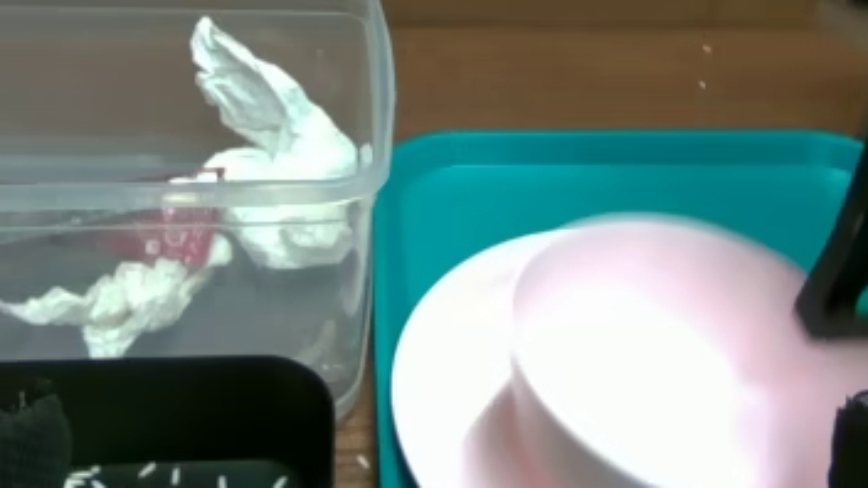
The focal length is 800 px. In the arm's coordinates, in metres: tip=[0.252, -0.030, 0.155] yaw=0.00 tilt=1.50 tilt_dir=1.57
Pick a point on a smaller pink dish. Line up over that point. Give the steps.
Smaller pink dish: pixel (679, 388)
Spot straight below the gripper: below the picture
Gap right in the picture: about 0.098 m
Gap up in the picture: about 0.154 m
Picture right, in the arm's axes = (cos(yaw), sin(yaw)) = (cos(0.00), sin(0.00)) = (1.000, 0.000)
Picture up, in the arm's axes = (-sin(yaw), cos(yaw)) = (0.000, 1.000)
Move = gap right * picture right + gap up * picture up = 0.098 * (1.000, 0.000) + 0.154 * (0.000, 1.000) = (0.098, 0.154) m
New position = tip + move = (0.252, -0.030) + (0.098, 0.154) = (0.350, 0.124) m
Length of the move = sqrt(0.098^2 + 0.154^2) = 0.183 m
Already lined up (within 0.02 m)? 0.183 >= 0.02, so no
